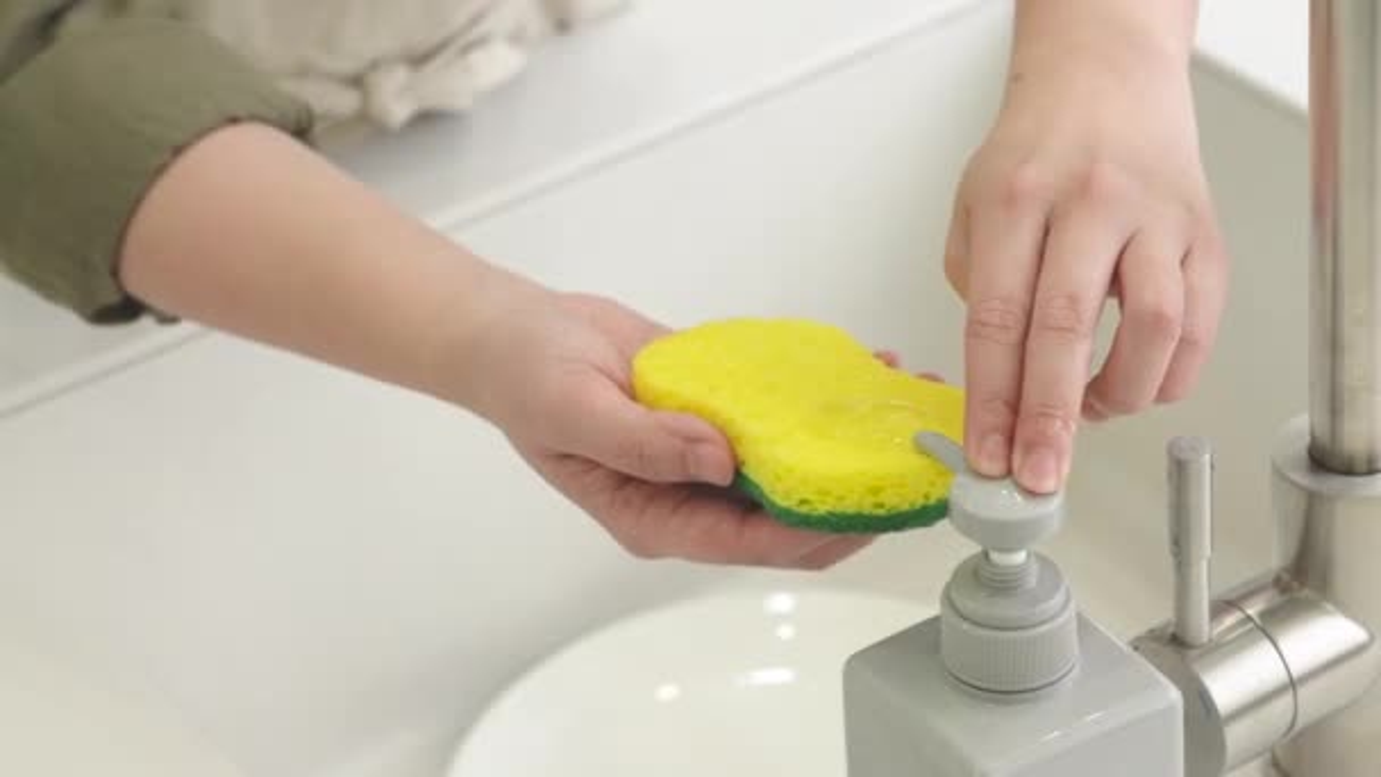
I need to know which of the yellow sponge at (809, 419) and the gray plastic pump at (1005, 585) is farther from the camera.
A) the yellow sponge
B) the gray plastic pump
A) the yellow sponge

Am I right that the yellow sponge at (809, 419) is wider than 3 centimetres?
A) Yes
B) No
A) Yes

Planning a pinch grasp: is the gray plastic pump at (1005, 585) narrower than the 2 centimetres finger gap?
A) Yes
B) No
B) No

